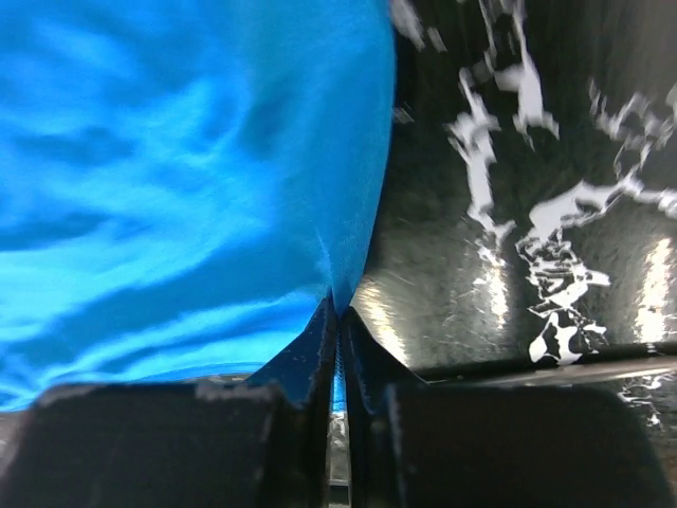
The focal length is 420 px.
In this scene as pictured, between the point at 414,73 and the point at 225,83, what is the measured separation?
5.4cm

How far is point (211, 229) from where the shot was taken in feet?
0.518

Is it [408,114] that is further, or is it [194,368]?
[194,368]

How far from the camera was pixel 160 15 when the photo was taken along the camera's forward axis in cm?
11.0

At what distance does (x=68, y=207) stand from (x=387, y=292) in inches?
5.19

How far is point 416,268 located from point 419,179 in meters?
0.037

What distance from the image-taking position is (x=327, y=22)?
0.104m

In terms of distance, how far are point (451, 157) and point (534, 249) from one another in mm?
45

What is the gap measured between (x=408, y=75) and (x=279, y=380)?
0.083 meters

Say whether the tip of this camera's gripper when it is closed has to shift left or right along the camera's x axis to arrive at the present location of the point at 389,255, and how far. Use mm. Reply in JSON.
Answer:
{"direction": "right", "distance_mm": 19}

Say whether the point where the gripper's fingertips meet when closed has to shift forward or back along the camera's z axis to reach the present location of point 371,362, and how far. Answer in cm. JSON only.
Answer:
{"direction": "back", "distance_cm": 5.8}

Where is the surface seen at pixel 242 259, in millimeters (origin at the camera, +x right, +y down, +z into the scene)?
(-40, 0, 165)

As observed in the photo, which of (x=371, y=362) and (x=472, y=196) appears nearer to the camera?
(x=371, y=362)

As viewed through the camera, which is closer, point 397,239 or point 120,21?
point 120,21

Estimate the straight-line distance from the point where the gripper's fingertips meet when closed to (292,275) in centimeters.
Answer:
2.7

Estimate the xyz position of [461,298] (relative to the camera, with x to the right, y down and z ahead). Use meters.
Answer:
(0.046, 0.015, 0.159)

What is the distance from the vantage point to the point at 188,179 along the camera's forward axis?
14.4 centimetres

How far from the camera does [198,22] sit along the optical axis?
10.9 cm

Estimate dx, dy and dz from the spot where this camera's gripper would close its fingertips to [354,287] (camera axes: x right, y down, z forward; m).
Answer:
(0.006, -0.008, 0.012)

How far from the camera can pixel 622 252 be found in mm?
132

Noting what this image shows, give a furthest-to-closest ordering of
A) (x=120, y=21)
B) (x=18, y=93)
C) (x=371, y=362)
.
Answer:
1. (x=18, y=93)
2. (x=120, y=21)
3. (x=371, y=362)

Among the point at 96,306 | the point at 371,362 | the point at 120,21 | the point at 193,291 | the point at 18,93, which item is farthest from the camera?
the point at 96,306

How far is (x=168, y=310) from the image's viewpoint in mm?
195

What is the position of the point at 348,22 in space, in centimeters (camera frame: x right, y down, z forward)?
(0.1, -5.9, 10.4)

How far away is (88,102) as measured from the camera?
132 millimetres

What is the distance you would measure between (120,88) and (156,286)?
3.55 inches

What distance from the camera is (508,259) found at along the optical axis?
14.3 cm
